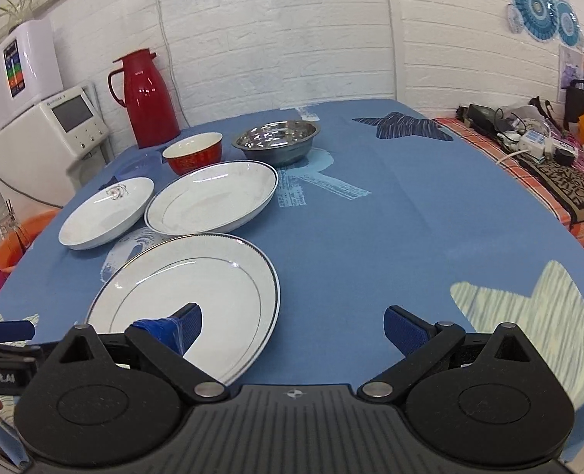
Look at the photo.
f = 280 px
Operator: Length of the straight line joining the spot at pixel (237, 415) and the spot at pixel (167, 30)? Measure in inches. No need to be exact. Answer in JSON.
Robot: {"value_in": 37}
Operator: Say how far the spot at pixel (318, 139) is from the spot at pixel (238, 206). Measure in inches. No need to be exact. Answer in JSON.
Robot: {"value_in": 10}
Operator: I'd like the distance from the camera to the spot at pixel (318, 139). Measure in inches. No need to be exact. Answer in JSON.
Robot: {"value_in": 21}
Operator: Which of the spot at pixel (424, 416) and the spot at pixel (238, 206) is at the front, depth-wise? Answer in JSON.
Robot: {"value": "spot at pixel (424, 416)"}
